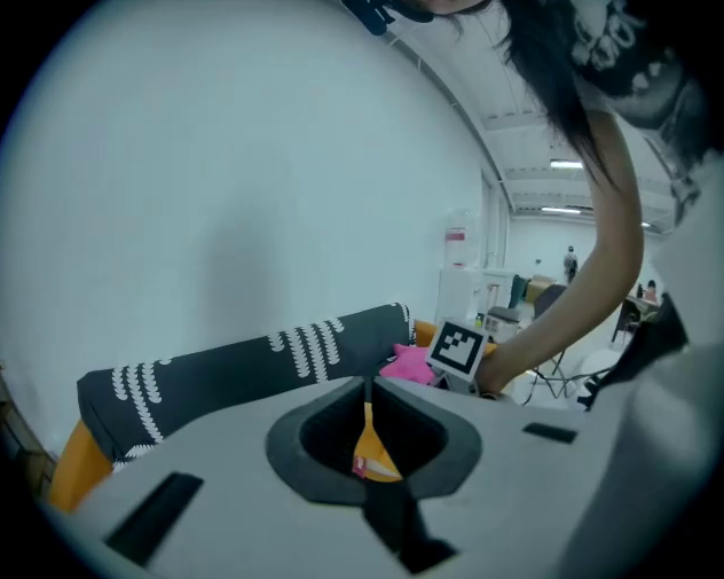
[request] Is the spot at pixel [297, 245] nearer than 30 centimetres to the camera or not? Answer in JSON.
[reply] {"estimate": false}
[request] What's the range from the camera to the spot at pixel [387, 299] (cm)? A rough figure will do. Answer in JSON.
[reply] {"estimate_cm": 101}
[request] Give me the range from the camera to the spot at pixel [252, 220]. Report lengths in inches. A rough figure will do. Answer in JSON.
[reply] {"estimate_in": 20}
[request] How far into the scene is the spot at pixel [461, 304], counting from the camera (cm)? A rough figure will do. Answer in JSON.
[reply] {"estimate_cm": 128}
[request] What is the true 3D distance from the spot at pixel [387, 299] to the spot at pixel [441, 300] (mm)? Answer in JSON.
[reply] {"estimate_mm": 676}
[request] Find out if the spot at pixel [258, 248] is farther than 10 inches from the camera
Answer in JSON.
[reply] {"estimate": true}
